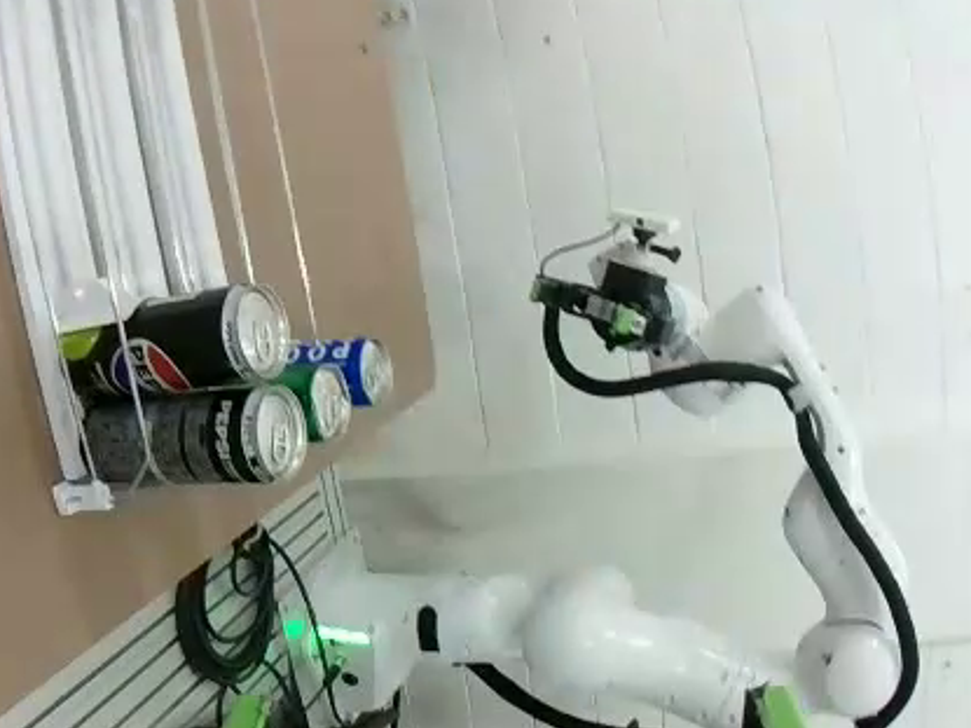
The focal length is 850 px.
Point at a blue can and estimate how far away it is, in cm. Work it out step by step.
Pixel: (361, 356)
Endpoints: (317, 342), (390, 388)
Apparent size = sqrt((390 - 317)**2 + (388 - 342)**2) = 86 px
Physical size ~ 6.3 cm
Depth = focal length * physical size / apparent size = 850 * 6.3 / 86 = 62.3 cm
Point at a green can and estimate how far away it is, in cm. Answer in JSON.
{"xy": [321, 387], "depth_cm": 53.4}
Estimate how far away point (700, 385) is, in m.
0.890
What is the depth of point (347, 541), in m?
1.176
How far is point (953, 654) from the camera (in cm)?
176.8
